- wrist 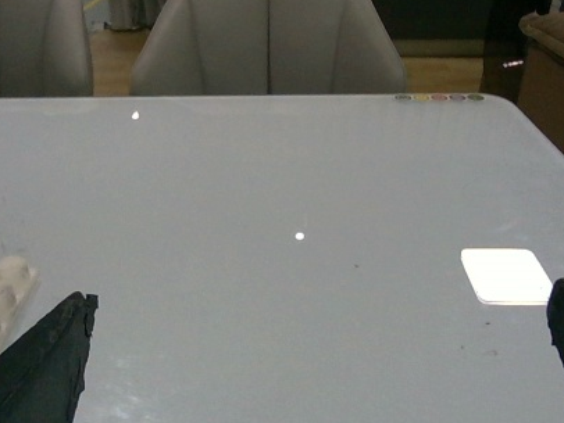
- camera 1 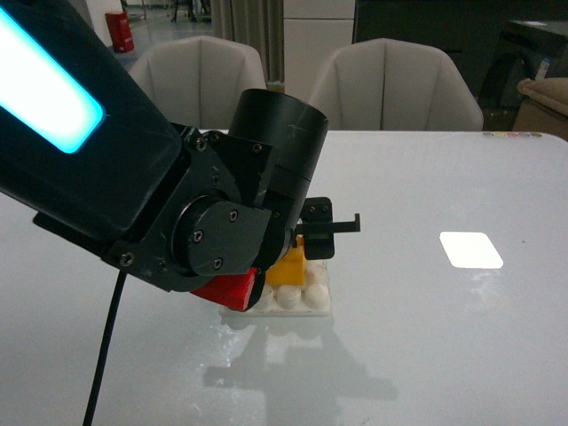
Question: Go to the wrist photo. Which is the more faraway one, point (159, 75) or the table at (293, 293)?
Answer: point (159, 75)

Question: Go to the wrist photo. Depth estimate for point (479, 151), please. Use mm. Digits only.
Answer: 737

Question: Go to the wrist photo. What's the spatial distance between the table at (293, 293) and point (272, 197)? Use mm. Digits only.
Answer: 163

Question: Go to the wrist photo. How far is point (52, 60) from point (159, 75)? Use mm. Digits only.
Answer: 199

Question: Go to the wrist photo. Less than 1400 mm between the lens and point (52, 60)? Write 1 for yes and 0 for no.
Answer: 1

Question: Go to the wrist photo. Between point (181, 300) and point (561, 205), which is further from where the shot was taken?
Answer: point (561, 205)

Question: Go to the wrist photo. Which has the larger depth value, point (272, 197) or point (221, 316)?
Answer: point (272, 197)

